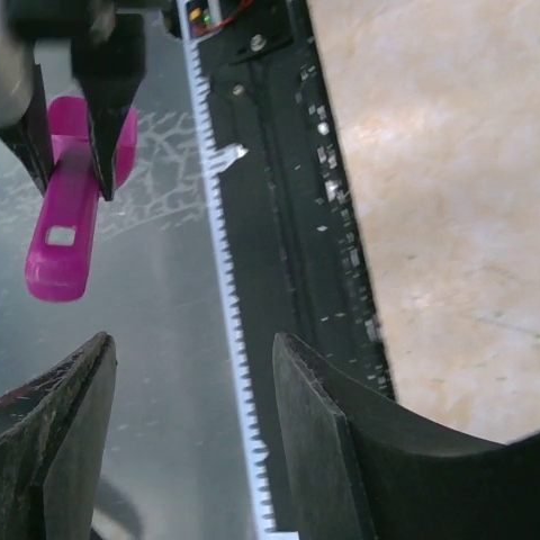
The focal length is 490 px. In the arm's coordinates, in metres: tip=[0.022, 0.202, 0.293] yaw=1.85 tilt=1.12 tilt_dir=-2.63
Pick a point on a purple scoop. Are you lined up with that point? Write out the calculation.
Purple scoop: at (62, 239)
Where the gripper would land if it went straight down: (352, 361)
Gap right in the picture ≈ -0.059 m
Gap up in the picture ≈ 0.040 m
Picture right, in the arm's axes = (cos(yaw), sin(yaw)) = (cos(1.85), sin(1.85)) = (-0.276, 0.961)
Picture up, in the arm's axes = (-sin(yaw), cos(yaw)) = (-0.961, -0.276)
Move = gap right × picture right + gap up × picture up = -0.059 × (-0.276, 0.961) + 0.040 × (-0.961, -0.276) = (-0.022, -0.068) m
Target = tip + move = (0.022, 0.202) + (-0.022, -0.068) = (0.000, 0.134) m
Length of the move = √((-0.022)² + (-0.068)²) = 0.071 m
Lined up (within 0.02 m)? 0.071 ≥ 0.02, so no
